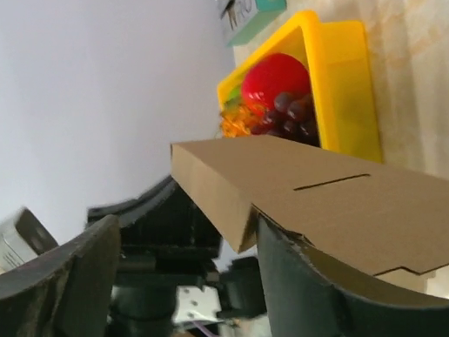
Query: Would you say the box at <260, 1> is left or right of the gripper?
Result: right
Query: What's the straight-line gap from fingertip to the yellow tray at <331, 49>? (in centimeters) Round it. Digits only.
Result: 23
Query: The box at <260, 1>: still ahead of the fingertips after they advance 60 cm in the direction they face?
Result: No
